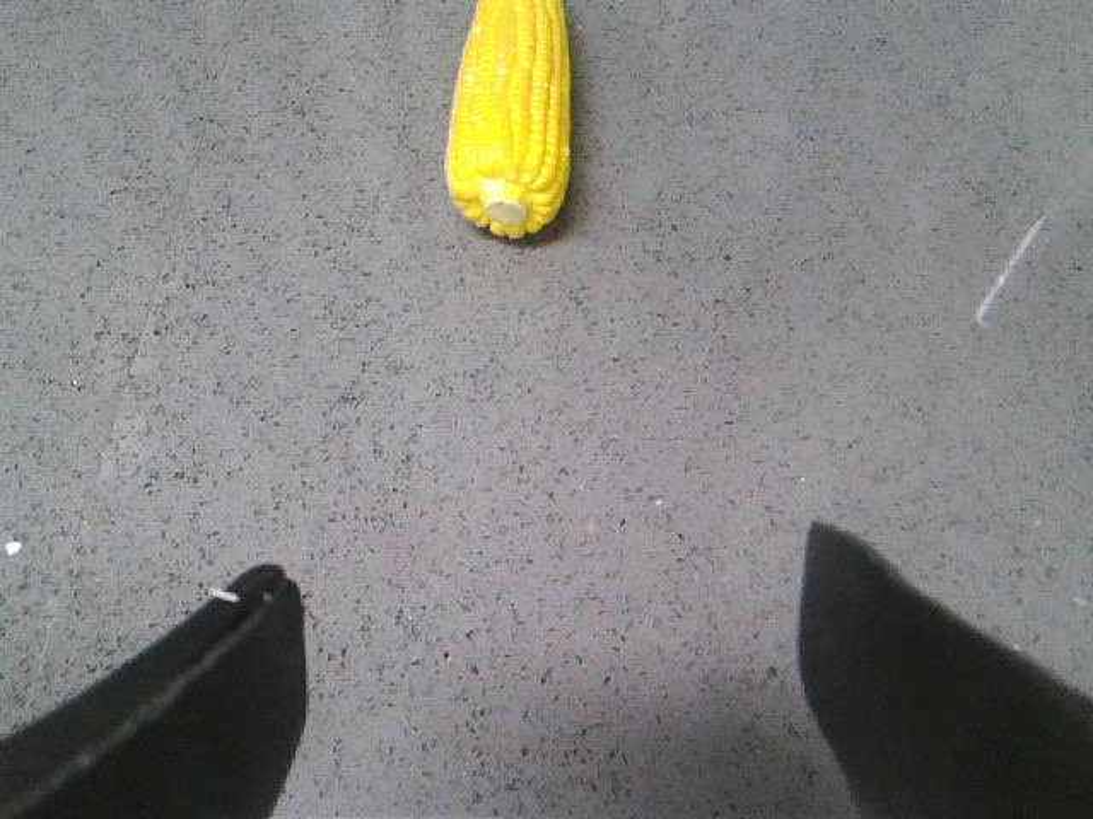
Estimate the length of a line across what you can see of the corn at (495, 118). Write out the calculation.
True size ≈ 5.0 cm
Opposite edges: (451, 118), (569, 118)
Apparent size = 569 − 451 = 118 px
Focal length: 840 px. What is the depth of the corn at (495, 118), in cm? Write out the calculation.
Depth = focal length × true size / apparent size = 840 × 5.0 / 118 = 35.6 cm
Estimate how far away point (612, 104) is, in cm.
41.3
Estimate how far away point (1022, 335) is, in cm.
34.3
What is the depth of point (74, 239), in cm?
35.8
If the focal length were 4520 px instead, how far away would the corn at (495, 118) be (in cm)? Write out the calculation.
Depth = focal length × true size / apparent size = 4520 × 5.0 / 118 = 191.5 cm
